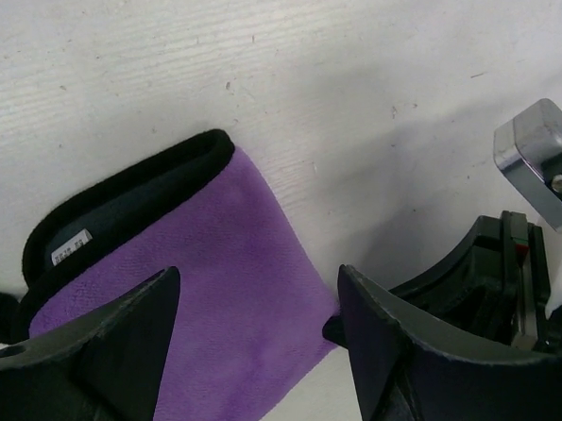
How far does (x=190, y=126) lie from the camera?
191mm

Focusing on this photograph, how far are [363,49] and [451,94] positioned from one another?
0.223 feet

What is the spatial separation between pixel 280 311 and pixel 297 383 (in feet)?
0.183

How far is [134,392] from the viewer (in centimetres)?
9.8

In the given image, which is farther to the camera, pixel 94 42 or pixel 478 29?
pixel 478 29

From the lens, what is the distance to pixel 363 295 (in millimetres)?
109

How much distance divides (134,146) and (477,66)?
21.2 centimetres

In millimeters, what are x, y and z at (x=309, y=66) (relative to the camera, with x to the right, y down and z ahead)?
(15, -79, 201)

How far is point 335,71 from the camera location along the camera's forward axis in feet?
0.674

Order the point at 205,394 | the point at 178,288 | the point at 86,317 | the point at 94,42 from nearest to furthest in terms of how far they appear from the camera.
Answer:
the point at 86,317 → the point at 178,288 → the point at 94,42 → the point at 205,394

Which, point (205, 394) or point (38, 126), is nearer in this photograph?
point (38, 126)

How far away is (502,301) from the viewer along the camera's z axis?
0.149 meters

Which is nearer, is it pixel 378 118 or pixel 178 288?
pixel 178 288

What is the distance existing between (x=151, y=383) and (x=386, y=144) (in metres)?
0.182

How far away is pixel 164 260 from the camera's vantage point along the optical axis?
19.1 centimetres

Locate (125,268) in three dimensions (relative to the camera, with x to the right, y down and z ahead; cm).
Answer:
(-7.8, 2.9, 18.2)

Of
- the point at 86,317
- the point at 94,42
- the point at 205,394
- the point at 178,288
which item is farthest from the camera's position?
the point at 205,394

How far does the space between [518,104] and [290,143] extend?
0.165 meters

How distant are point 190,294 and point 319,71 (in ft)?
0.464

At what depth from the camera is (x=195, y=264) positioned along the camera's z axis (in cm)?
19.8

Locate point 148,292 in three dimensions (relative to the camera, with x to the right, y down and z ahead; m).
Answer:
(-0.040, 0.025, 0.111)

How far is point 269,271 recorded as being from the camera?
21.1cm

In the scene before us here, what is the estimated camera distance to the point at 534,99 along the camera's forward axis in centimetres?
25.1
